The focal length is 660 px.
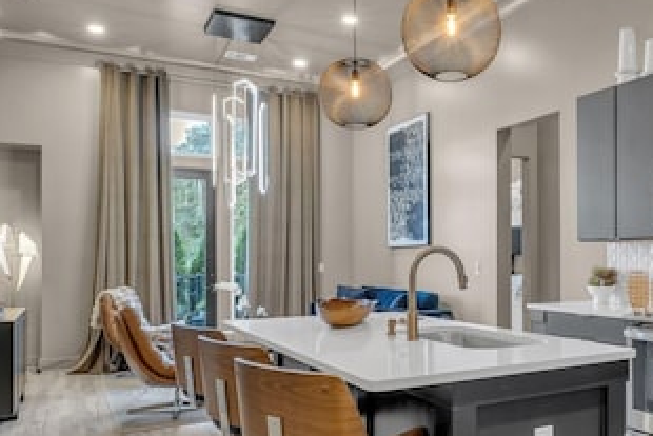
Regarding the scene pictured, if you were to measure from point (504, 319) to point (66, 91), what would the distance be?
536cm

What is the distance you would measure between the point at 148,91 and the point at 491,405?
6764 mm

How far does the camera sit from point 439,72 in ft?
9.37

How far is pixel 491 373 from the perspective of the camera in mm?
1947

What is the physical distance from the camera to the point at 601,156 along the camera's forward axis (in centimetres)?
424

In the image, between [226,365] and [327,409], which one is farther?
[226,365]

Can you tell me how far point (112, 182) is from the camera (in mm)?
7769

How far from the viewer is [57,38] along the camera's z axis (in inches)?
298

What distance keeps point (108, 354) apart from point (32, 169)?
230 cm

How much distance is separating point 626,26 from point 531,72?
1.05m

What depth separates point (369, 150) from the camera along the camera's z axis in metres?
8.40

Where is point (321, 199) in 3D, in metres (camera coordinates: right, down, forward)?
(-0.02, -0.23, 8.68)

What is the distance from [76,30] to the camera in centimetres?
725

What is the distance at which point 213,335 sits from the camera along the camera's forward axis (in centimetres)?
327

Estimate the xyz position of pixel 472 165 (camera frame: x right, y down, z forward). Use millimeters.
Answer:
(1408, -498, 6178)

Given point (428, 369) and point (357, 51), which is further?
point (357, 51)

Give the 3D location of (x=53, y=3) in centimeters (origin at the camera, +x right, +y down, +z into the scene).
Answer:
(-238, -191, 650)

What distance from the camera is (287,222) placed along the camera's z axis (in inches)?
334

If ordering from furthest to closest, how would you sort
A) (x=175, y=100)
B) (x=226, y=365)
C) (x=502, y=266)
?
(x=175, y=100)
(x=502, y=266)
(x=226, y=365)

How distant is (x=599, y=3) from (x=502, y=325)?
2.81 meters

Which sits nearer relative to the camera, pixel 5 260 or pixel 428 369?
pixel 428 369

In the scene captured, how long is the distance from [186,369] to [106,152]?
488 cm

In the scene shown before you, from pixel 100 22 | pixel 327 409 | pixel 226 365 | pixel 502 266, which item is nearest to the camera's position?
pixel 327 409
